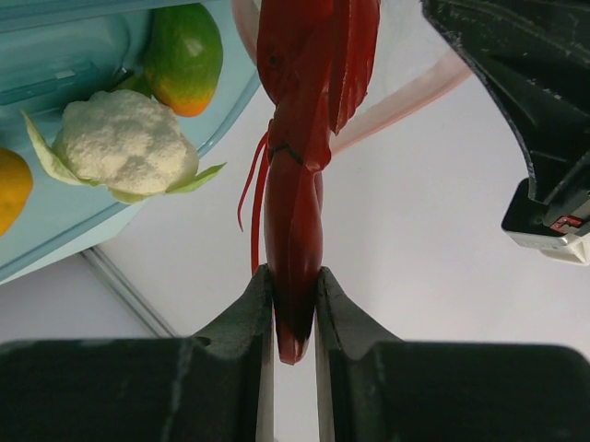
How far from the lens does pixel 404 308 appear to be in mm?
650

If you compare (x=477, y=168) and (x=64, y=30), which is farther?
(x=477, y=168)

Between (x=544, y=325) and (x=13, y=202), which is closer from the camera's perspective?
(x=13, y=202)

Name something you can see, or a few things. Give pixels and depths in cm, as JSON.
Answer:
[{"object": "red lobster", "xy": [304, 138], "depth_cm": 11.6}]

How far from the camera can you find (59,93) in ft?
0.899

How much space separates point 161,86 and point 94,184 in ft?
0.342

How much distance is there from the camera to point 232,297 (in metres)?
0.725

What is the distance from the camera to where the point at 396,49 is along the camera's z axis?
1.800ft

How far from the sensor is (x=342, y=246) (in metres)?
0.647

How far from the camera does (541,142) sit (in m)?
0.161

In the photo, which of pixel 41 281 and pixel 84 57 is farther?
pixel 41 281

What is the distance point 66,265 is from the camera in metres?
0.710

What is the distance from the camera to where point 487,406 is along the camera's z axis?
0.097 feet

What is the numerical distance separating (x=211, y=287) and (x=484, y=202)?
20.72 inches

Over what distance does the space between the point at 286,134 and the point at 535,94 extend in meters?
0.104

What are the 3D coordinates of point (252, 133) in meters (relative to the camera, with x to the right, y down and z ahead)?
(-0.083, -0.157, 0.632)

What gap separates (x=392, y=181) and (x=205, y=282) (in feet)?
1.361

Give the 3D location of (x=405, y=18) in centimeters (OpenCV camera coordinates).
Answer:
(15.9, -30.7, 53.5)
